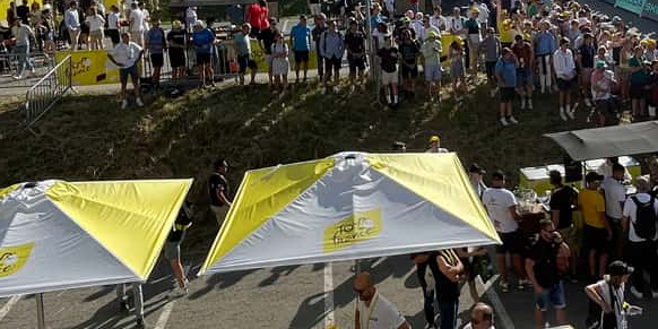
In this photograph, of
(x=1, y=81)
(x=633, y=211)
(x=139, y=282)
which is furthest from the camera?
(x=1, y=81)

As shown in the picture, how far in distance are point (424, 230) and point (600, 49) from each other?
32.0 ft

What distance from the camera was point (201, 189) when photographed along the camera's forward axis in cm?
1755

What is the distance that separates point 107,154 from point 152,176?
3.96 feet

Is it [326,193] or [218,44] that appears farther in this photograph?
[218,44]

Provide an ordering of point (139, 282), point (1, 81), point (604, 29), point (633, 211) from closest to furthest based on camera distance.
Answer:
point (139, 282) → point (633, 211) → point (604, 29) → point (1, 81)

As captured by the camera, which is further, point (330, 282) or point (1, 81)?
point (1, 81)

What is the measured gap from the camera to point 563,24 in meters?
19.2

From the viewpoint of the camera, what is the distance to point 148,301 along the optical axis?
42.9 ft

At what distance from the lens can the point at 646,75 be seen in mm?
15778

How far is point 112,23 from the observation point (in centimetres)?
2384

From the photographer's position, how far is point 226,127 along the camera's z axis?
18.4m

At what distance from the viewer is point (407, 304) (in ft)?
38.9

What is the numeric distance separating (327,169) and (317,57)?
401 inches

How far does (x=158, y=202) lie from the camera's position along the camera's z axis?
10.4 m

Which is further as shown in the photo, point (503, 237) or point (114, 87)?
point (114, 87)

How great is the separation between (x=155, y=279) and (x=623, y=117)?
9225 millimetres

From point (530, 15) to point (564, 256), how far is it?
1469cm

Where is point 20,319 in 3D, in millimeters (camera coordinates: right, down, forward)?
(-4447, 2250, 13113)

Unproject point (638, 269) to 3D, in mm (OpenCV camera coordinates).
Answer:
(4126, 1409, 10734)

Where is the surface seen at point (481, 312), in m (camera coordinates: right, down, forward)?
(1.39, 1.34, 7.52)

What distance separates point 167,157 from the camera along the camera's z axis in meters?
18.0

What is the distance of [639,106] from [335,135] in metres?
6.40
